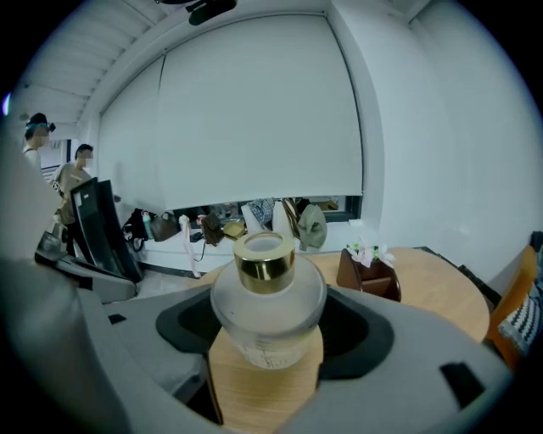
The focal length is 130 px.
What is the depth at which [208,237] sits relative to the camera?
811 mm

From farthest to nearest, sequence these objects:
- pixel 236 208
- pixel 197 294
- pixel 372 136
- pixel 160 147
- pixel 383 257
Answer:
pixel 236 208
pixel 160 147
pixel 372 136
pixel 383 257
pixel 197 294

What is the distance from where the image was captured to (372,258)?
24.4 centimetres

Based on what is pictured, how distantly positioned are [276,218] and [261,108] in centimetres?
79.1

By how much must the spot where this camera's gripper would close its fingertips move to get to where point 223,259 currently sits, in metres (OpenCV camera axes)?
(-0.342, 0.254, 0.788)

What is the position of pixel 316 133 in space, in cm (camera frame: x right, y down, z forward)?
(31.4, -59.1, 77.0)

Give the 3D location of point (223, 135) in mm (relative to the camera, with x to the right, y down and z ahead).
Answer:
(-349, -615, 820)

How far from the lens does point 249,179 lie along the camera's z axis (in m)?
0.90

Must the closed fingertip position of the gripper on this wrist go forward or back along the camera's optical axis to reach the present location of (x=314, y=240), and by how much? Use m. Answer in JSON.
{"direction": "forward", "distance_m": 0.566}

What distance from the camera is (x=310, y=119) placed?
2.445ft

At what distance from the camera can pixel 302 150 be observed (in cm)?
81.3

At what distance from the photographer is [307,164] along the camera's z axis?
0.84 m

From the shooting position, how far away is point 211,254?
887 mm

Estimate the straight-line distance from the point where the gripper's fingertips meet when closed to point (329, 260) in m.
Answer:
0.42

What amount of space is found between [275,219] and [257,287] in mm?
699

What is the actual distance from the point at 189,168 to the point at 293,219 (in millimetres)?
918

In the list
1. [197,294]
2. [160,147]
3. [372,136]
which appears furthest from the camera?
[160,147]

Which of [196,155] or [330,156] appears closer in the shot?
[330,156]

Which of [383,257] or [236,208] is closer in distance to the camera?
[383,257]

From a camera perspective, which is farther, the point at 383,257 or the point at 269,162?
the point at 269,162

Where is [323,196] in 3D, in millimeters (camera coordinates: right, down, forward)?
(388, -163, 896)

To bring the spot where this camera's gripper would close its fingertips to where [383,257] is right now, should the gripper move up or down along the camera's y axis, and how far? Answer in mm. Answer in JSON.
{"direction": "down", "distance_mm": 37}

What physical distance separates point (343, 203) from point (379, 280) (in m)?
1.16

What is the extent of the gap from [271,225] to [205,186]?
24.33 inches

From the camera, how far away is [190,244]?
887mm

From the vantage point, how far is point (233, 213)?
4.852ft

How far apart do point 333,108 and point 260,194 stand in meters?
0.84
